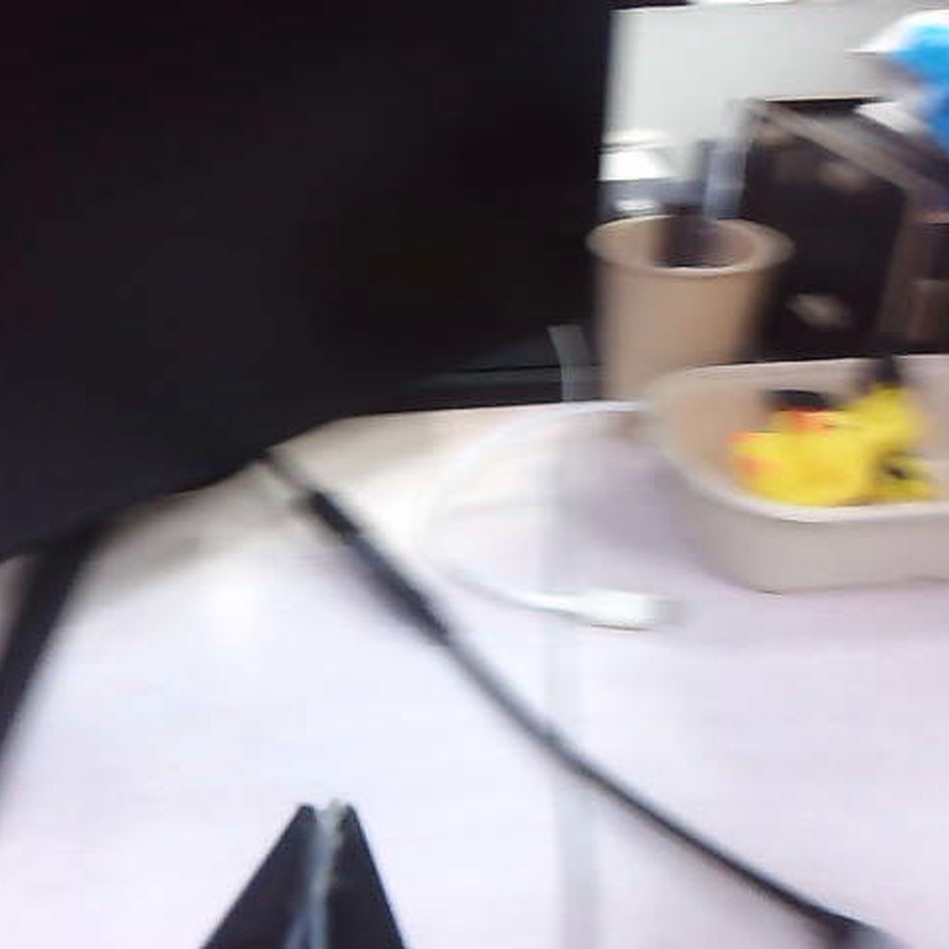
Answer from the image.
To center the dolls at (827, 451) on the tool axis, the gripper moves 6 inches right and 3 inches down.
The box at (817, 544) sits 10 inches from the gripper's fingertips.
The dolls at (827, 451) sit 12 inches from the gripper's fingertips.
